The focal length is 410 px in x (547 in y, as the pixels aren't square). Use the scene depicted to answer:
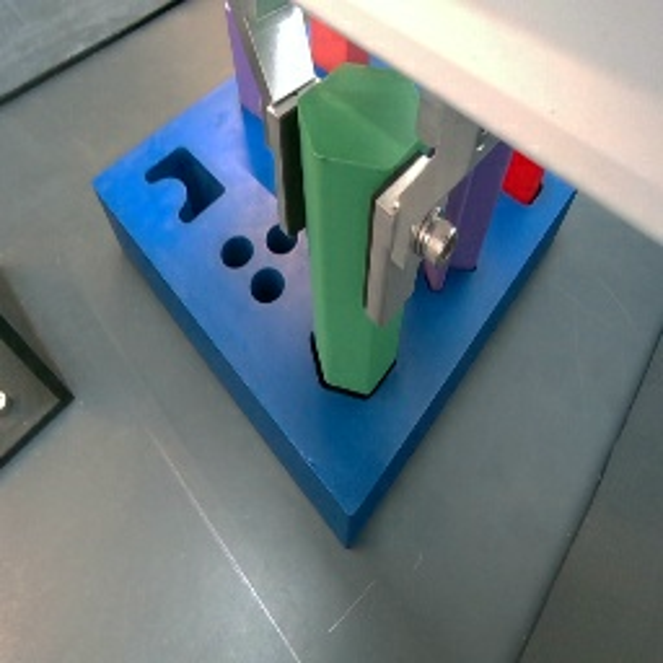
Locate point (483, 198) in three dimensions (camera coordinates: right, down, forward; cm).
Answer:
(7.5, -4.7, 19.0)

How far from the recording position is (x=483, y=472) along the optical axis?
22.7 centimetres

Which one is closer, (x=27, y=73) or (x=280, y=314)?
(x=280, y=314)

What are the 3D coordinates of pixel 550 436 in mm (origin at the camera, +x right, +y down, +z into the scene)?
(133, 46, 235)

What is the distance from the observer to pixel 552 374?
252mm

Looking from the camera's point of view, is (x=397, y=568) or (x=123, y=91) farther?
(x=123, y=91)

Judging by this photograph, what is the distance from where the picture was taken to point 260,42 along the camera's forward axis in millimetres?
120

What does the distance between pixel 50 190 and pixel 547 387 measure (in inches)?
15.35

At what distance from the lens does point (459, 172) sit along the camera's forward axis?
0.100 meters

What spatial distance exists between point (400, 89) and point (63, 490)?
0.235 meters

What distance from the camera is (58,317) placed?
27.7cm

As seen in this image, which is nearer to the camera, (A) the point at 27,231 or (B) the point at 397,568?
(B) the point at 397,568

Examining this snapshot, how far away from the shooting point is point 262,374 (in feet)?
0.653

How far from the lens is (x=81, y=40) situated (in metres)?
0.407

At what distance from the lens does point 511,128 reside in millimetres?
66

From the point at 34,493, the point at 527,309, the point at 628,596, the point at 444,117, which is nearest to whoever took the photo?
the point at 444,117

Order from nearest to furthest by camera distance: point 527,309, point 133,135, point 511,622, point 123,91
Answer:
point 511,622, point 527,309, point 133,135, point 123,91

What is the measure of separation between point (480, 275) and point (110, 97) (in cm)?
36.2

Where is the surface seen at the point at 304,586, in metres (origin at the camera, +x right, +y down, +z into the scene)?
(-0.010, 0.098, 0.205)

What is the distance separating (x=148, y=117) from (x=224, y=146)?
0.143 metres

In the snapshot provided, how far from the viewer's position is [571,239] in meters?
0.298

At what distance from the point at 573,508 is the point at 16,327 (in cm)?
32.5

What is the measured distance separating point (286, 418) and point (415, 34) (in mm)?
142
